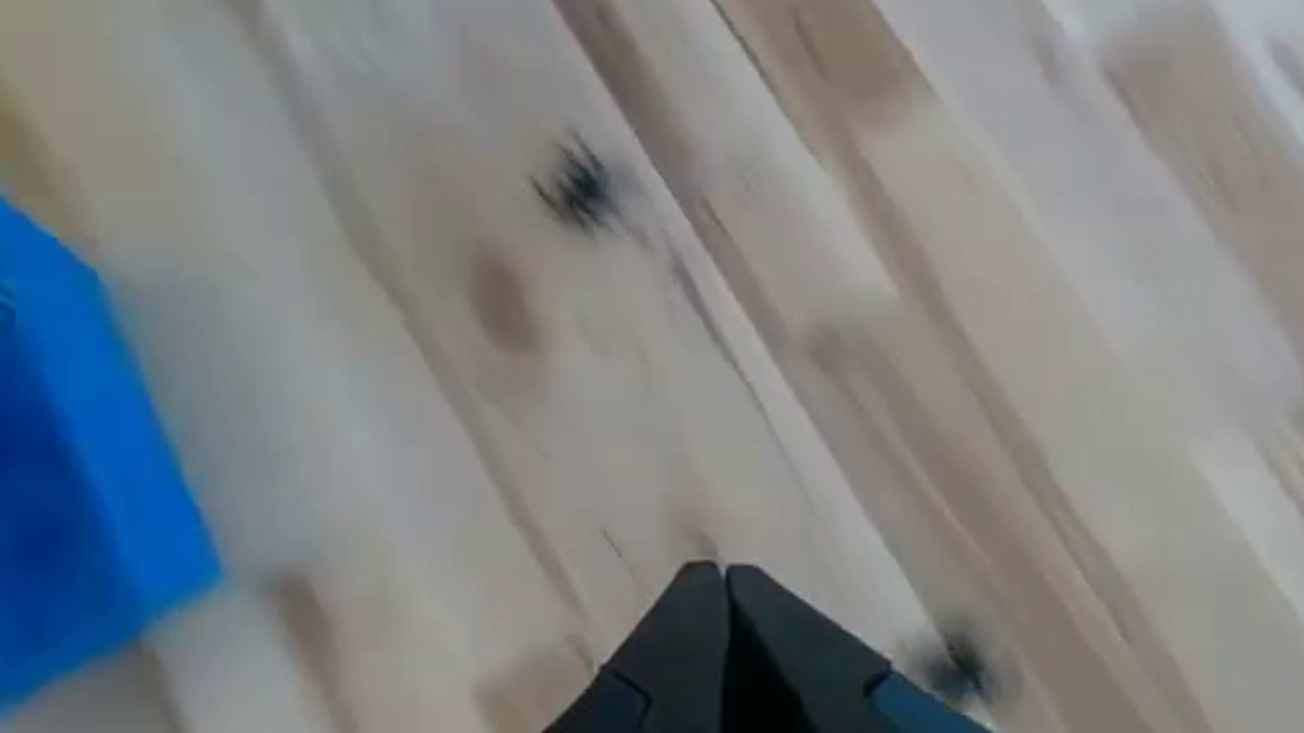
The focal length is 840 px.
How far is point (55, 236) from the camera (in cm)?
29.6
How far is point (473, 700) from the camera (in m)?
0.258
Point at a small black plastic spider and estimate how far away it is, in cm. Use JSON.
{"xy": [579, 197], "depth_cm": 27.4}
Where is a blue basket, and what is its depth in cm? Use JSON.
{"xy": [6, 530], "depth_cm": 28.2}
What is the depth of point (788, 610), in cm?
8.9
